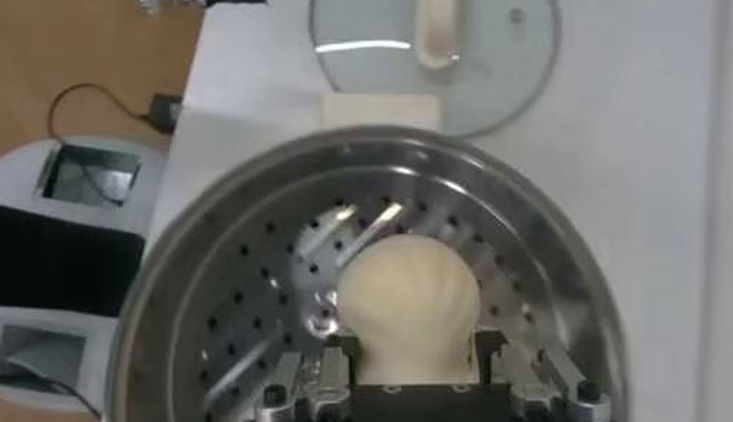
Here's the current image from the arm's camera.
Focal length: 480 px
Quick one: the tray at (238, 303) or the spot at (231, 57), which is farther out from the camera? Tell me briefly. The spot at (231, 57) is more distant.
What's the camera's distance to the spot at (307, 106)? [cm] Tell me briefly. 52.5 centimeters from the camera.
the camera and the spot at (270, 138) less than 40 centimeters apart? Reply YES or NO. NO.
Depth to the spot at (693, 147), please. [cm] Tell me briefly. Depth: 49.3 centimeters.
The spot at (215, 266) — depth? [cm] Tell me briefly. Roughly 34.5 centimeters.
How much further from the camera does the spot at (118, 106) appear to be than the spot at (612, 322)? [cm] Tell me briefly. It's 110.9 centimeters farther away.
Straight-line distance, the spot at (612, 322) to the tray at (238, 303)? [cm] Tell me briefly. Around 24.2 centimeters, point to point.
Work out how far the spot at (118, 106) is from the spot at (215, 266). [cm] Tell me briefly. Around 121.5 centimeters, point to point.
